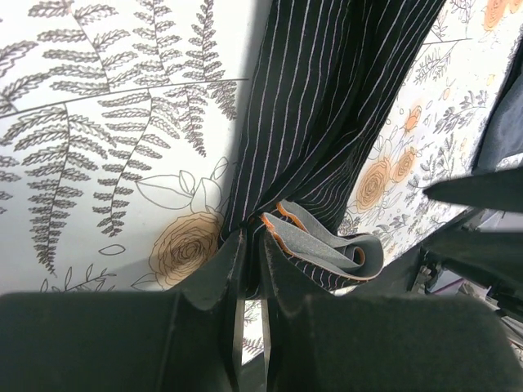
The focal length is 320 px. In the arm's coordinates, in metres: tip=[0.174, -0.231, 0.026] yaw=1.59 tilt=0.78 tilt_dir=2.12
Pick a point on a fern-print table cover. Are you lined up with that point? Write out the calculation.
Fern-print table cover: at (124, 94)
Going straight down, the gripper lands at: (252, 237)
Offset right in the image ≈ -0.042 m
Offset up in the image ≈ 0.068 m
Image right, in the arm's axes = (cos(yaw), sin(yaw)) = (cos(1.59), sin(1.59)) = (-0.019, 1.000)
Image up, in the arm's axes = (-sin(yaw), cos(yaw)) = (-1.000, -0.019)
Move = offset right × image right + offset up × image up = -0.042 × (-0.019, 1.000) + 0.068 × (-1.000, -0.019) = (-0.067, -0.043) m
Goal = tip + move = (0.174, -0.231) + (-0.067, -0.043) = (0.107, -0.274) m
Length of the move = √((-0.067)² + (-0.043)²) = 0.080 m
Lined up (within 0.02 m)? 0.080 ≥ 0.02, so no
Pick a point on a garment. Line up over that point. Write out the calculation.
Garment: at (335, 60)
Going straight down, the gripper lands at: (252, 237)
Offset right in the image ≈ 0.039 m
Offset up in the image ≈ 0.073 m
Image right, in the arm's axes = (cos(yaw), sin(yaw)) = (cos(1.59), sin(1.59)) = (-0.019, 1.000)
Image up, in the arm's axes = (-sin(yaw), cos(yaw)) = (-1.000, -0.019)
Move = offset right × image right + offset up × image up = 0.039 × (-0.019, 1.000) + 0.073 × (-1.000, -0.019) = (-0.074, 0.038) m
Goal = tip + move = (0.174, -0.231) + (-0.074, 0.038) = (0.100, -0.193) m
Length of the move = √((-0.074)² + 0.038²) = 0.083 m
Lined up to begin with (within 0.02 m)? 0.083 ≥ 0.02, so no
